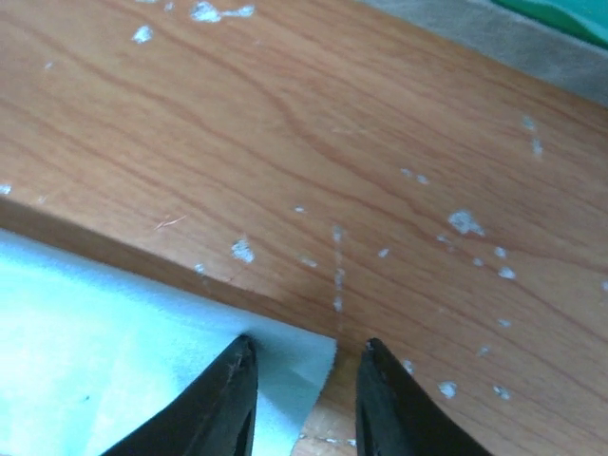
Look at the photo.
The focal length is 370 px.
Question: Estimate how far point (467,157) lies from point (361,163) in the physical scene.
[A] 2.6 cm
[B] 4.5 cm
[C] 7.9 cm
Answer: A

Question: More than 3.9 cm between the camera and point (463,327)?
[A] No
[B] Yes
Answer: B

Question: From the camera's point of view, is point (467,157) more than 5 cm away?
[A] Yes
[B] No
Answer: A

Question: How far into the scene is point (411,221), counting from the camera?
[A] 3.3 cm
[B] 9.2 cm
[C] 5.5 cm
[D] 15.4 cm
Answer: B

